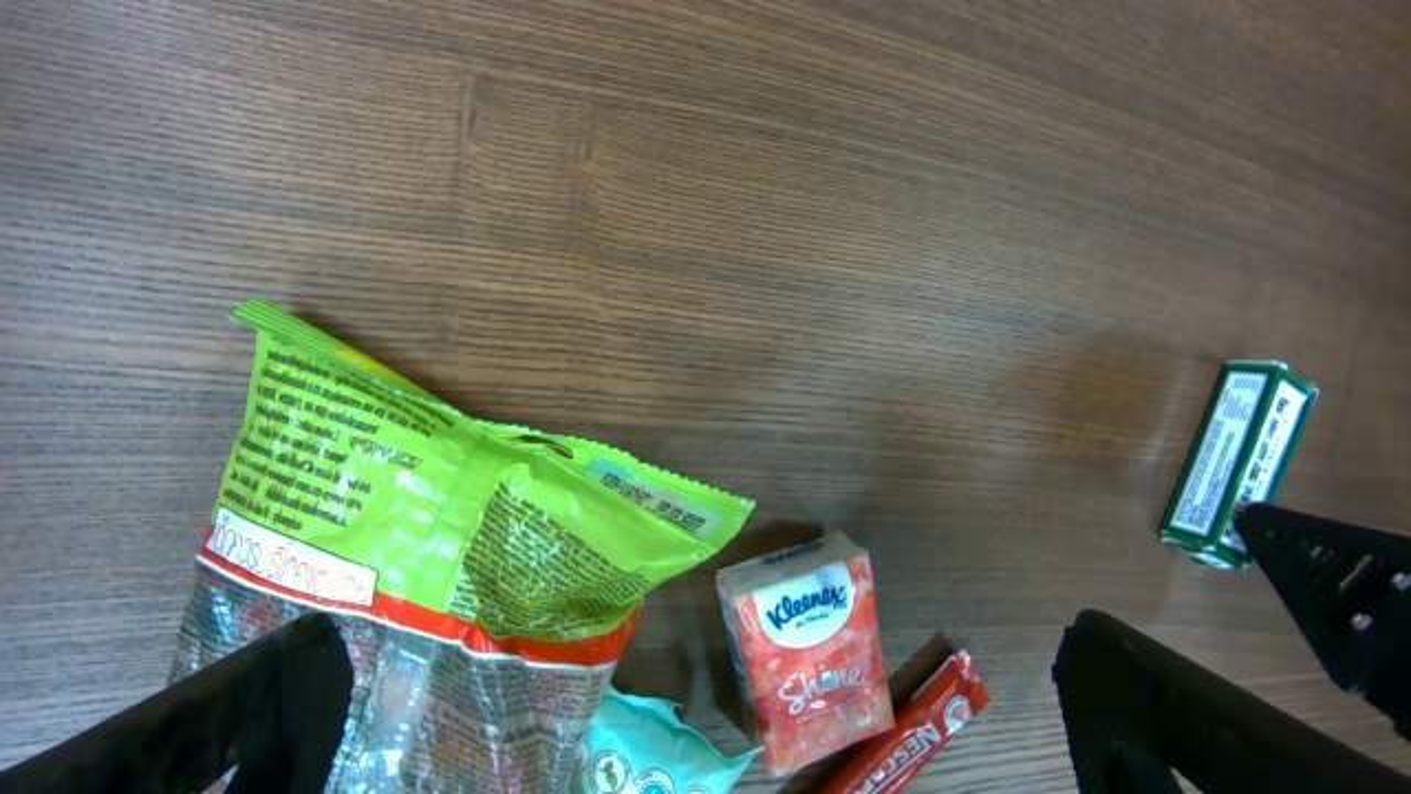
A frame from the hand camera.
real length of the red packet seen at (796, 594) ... 7.5 centimetres
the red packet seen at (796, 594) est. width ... 5.1 centimetres
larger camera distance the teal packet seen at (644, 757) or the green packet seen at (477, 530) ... the teal packet
